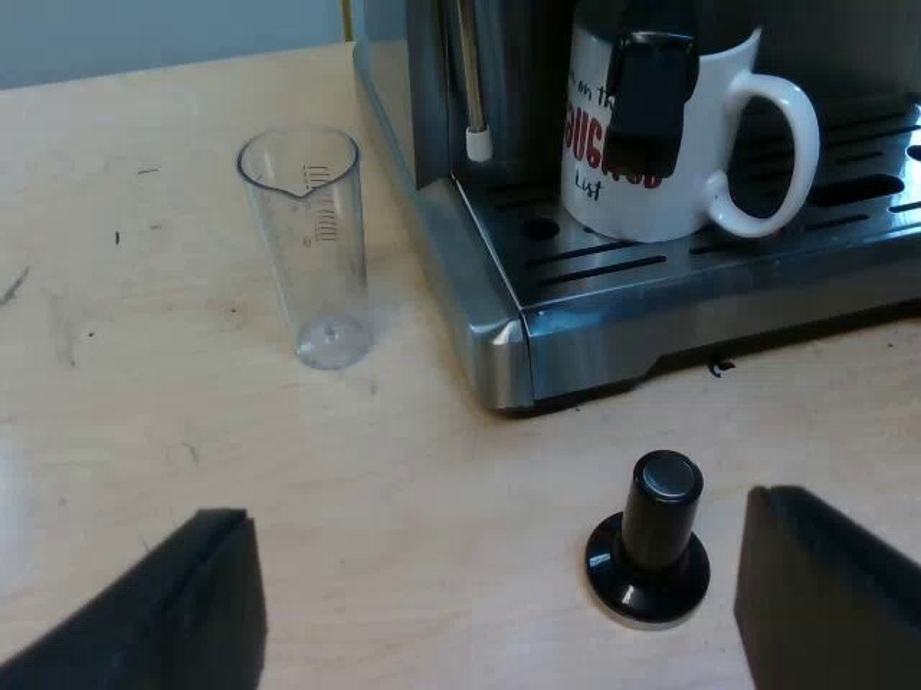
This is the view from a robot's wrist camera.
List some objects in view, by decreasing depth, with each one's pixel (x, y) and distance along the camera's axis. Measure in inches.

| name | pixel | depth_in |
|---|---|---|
| silver espresso machine | [465, 99] | 16.7 |
| white mug | [609, 201] | 16.2 |
| clear plastic measuring cup | [302, 183] | 15.8 |
| black coffee tamper | [645, 562] | 13.2 |

